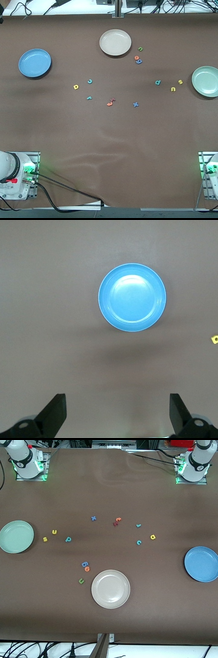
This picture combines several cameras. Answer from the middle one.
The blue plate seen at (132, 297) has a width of 200 millimeters.
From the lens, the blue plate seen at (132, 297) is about 531 millimeters away.
